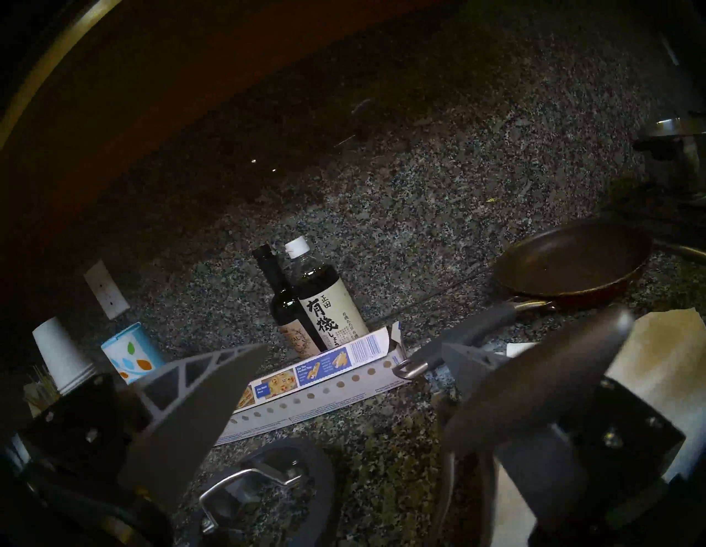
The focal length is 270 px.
Input: Could you estimate how far the spot at pixel x=161, y=200 is from the camera?
Options: 427 mm | 783 mm
Output: 427 mm
Input: What's the depth to the spot at pixel x=436, y=315?
Options: 751 mm | 424 mm
Output: 424 mm
Input: Give the depth of the spot at pixel x=562, y=74 relative to the camera.
Options: 202 mm | 740 mm | 386 mm
Output: 386 mm
Input: For this image, determine the depth of the spot at pixel x=348, y=419.
Options: 147 mm | 303 mm
Output: 303 mm
Input: How much more distant than the spot at pixel x=511, y=514 is the spot at pixel x=574, y=308?
Options: 159 mm | 283 mm
Output: 159 mm
Input: How far off is the spot at pixel x=197, y=186 from whoever took this picture?
Options: 206 mm | 425 mm | 100 mm | 49 mm
Output: 425 mm
Input: Estimate, in the real 3D scene, the distance from the spot at pixel x=348, y=419 to the spot at pixel x=197, y=186.
Options: 427 mm | 291 mm
Output: 427 mm
